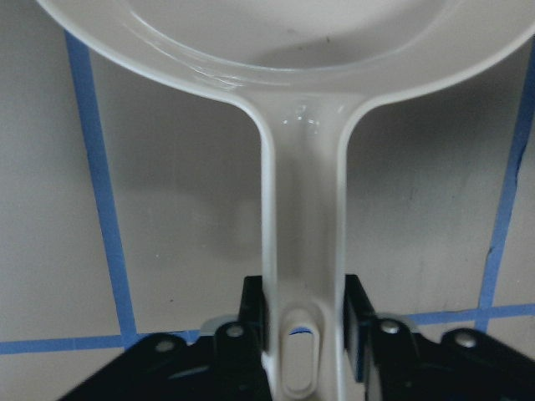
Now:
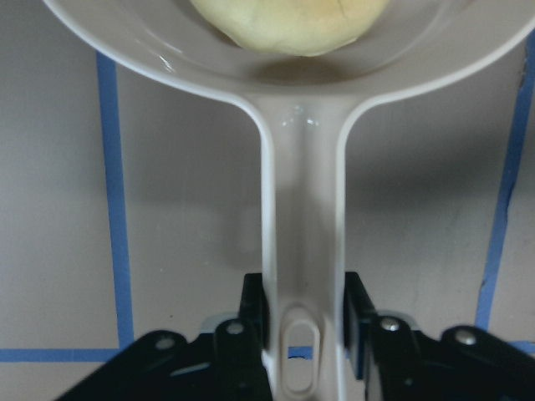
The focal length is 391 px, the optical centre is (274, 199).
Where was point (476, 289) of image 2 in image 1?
[483, 256]
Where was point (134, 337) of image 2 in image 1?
[135, 324]
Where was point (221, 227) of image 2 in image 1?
[217, 208]
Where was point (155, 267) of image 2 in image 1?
[150, 253]
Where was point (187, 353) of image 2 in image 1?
on the gripper
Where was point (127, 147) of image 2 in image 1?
[108, 129]
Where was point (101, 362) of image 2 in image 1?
[104, 349]
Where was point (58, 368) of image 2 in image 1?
[61, 357]
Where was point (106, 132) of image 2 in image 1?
[84, 114]
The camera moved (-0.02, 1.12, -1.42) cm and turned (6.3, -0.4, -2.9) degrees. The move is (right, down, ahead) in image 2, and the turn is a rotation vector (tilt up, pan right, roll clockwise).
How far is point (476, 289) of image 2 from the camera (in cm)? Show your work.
Same point in image 1: (483, 256)
Lens distortion: small
Without the rotation = (483, 256) rotated by (-6.3, 0.4, 2.9) degrees = (487, 312)
Shift in y = 312 - 289 = 23 px
Pixels from centre = 312 - 199 = 113 px
Depth = (focal length × move down - pixels from centre × move ahead) / shift = (391 × 1.12 - 113 × (-1.42)) / 23 = (437.92 - (-160.46)) / 23 = 598.38 / 23 = 26.0 cm
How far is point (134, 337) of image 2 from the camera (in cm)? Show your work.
Same point in image 1: (135, 324)
Lens distortion: small
Without the rotation = (135, 324) rotated by (-6.3, 0.4, 2.9) degrees = (125, 365)
Shift in y = 365 - 337 = 28 px
Pixels from centre = 365 - 199 = 166 px
Depth = (focal length × move down - pixels from centre × move ahead) / shift = (391 × 1.12 - 166 × (-1.42)) / 28 = (437.92 - (-235.72)) / 28 = 673.64 / 28 = 24.1 cm
